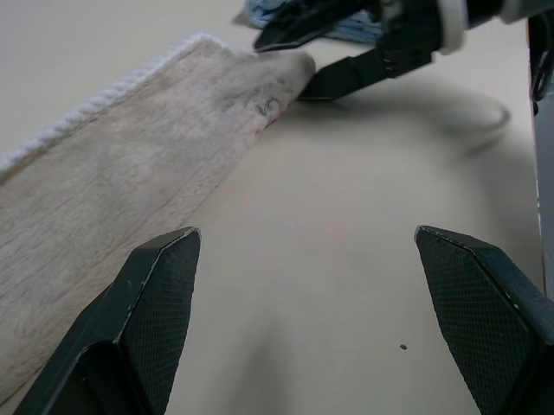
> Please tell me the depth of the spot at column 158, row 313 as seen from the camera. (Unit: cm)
6.9cm
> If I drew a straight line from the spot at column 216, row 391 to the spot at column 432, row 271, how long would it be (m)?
0.088m
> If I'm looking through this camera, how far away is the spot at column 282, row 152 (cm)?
21.9cm
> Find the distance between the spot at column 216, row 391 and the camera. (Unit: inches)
4.9in
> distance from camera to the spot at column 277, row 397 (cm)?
12.7cm
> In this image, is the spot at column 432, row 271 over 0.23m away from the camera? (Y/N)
N
